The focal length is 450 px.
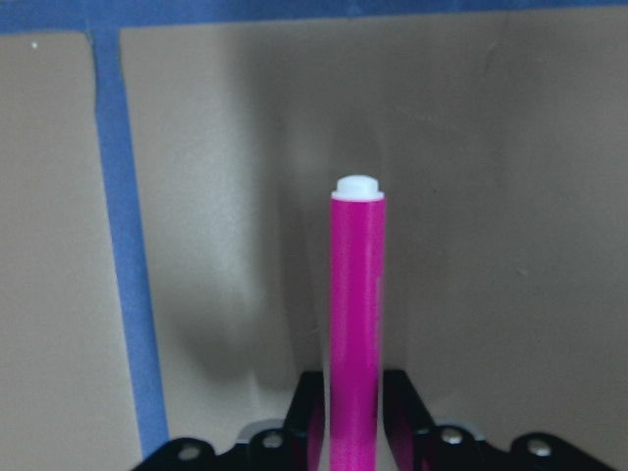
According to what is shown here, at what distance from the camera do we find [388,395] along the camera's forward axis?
5.48 inches

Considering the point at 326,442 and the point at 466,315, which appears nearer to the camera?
the point at 326,442

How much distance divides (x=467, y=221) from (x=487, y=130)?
1.11 inches

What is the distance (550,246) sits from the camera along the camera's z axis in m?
0.14

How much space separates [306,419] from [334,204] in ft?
0.19

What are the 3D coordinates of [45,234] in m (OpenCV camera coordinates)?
(-0.084, -0.001, 0.141)

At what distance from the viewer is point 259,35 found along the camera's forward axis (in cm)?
13.1

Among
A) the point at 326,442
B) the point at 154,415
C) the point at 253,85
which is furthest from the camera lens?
the point at 154,415

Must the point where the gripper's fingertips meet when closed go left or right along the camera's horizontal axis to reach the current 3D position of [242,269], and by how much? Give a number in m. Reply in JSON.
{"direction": "left", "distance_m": 0.036}

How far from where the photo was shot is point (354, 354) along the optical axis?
0.443 feet

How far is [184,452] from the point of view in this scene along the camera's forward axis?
0.10 metres

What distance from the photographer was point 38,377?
150 mm

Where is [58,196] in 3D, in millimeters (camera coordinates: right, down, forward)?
(-79, -12, 139)

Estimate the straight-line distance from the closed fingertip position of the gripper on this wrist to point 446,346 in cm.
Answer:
3.8

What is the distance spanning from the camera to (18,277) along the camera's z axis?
14.3cm

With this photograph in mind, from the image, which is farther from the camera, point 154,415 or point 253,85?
point 154,415

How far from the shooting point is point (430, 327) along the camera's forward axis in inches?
5.87

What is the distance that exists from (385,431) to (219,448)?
0.225 feet

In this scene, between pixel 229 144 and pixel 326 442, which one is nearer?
pixel 326 442

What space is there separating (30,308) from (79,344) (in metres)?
0.02

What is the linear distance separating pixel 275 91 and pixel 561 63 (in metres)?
0.09

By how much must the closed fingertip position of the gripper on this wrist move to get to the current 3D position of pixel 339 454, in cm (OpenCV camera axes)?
(-0.7, -0.6, -5.3)

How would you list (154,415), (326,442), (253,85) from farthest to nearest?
(154,415), (253,85), (326,442)

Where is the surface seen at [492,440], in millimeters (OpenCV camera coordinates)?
(61, 71, 158)

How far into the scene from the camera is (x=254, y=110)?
0.14 metres

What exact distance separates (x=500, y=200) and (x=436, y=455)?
0.08 m
